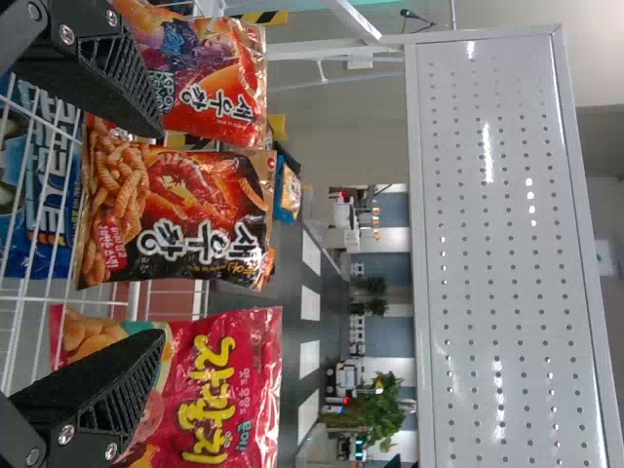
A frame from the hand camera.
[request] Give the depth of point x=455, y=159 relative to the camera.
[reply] 44.5 cm
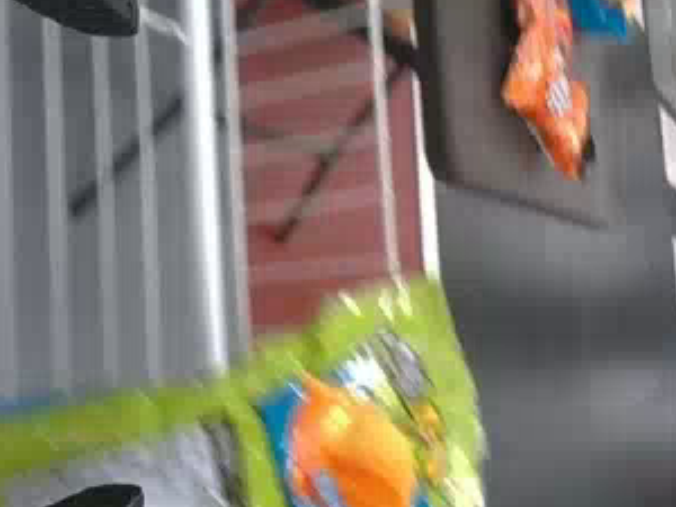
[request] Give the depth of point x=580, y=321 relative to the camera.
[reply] 393.8 cm
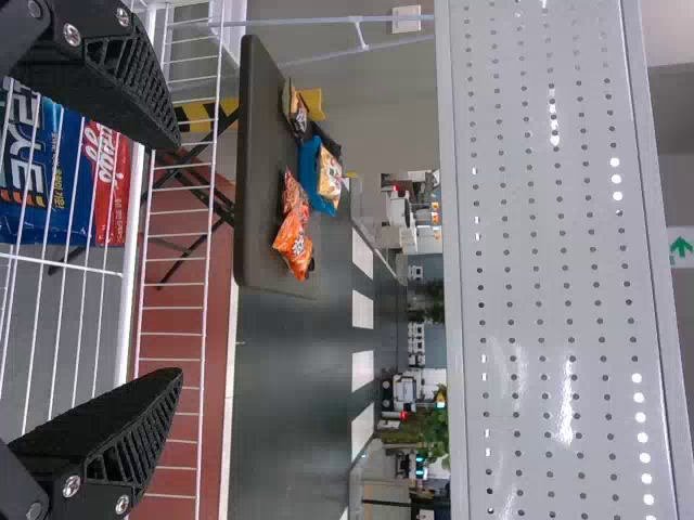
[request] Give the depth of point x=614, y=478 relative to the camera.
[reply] 33.9 cm
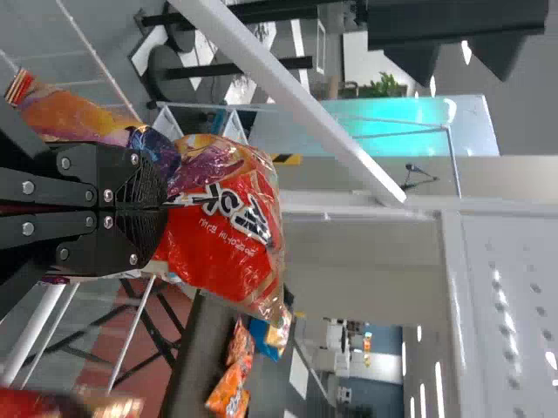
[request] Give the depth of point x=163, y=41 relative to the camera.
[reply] 199.9 cm
